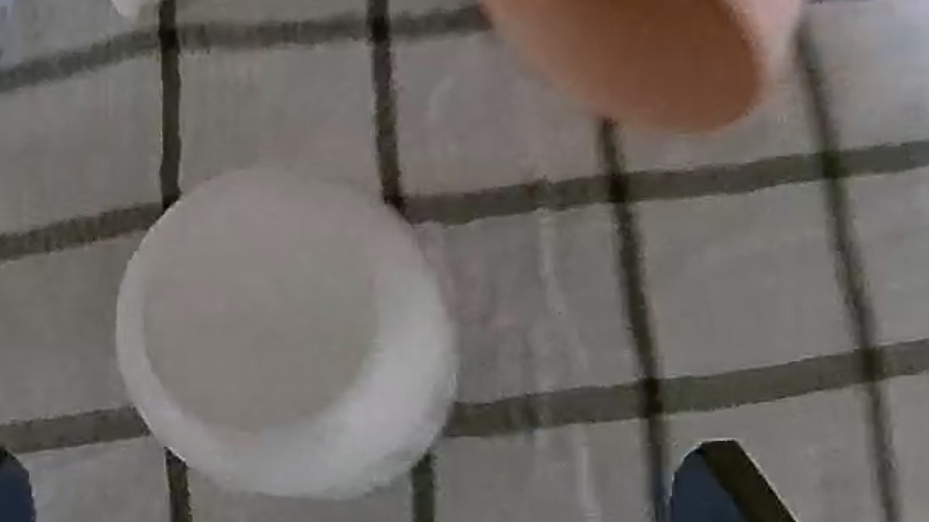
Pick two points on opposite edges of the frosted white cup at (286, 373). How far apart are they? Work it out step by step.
Physical size ≈ 6.2 cm
Edge pixels: (286, 172), (286, 496)
Apparent size = 496 - 172 = 324 px
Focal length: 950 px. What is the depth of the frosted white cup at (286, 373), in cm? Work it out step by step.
Distance = focal length × physical size / apparent size = 950 × 6.2 / 324 = 18.2 cm
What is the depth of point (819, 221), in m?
0.223
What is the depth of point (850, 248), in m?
0.219
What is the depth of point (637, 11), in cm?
23.7
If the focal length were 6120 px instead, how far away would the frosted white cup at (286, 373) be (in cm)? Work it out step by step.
Distance = focal length × physical size / apparent size = 6120 × 6.2 / 324 = 117.1 cm
